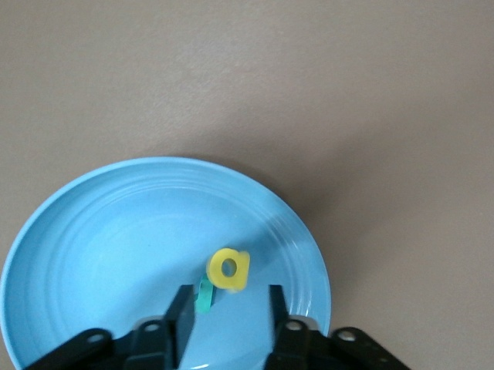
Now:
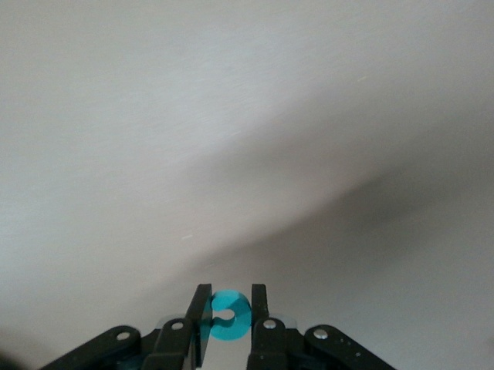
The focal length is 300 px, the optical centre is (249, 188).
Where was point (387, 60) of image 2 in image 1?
out of view
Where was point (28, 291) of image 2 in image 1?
[295, 70]
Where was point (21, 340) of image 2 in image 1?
[279, 148]
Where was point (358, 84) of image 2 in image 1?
out of view
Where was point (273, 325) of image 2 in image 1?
on the gripper
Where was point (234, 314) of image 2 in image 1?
moved
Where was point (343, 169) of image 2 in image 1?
out of view
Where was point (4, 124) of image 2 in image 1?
out of view
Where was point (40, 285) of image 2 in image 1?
[314, 58]
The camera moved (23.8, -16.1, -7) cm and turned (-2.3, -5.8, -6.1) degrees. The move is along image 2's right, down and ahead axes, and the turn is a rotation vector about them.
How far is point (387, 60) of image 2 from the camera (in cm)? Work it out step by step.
In image 1: out of view, so can't triangulate
Depth by eye ≈ 18.9 cm
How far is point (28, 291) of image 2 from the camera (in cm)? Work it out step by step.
In image 1: (295, 70)
Lens distortion: small
Without the rotation = (295, 70) rotated by (2.3, 5.8, 6.1) degrees = (341, 60)
Parallax in x = 341 - 28 = 313 px
Pixels from centre = 341 - 249 = 92 px
Depth = (focal length × move right - pixels from centre × move ahead) / parallax = (300 × 23.8 - 92 × (-7)) / 313 = (7140 - (-644)) / 313 = 7784 / 313 = 24.9 cm
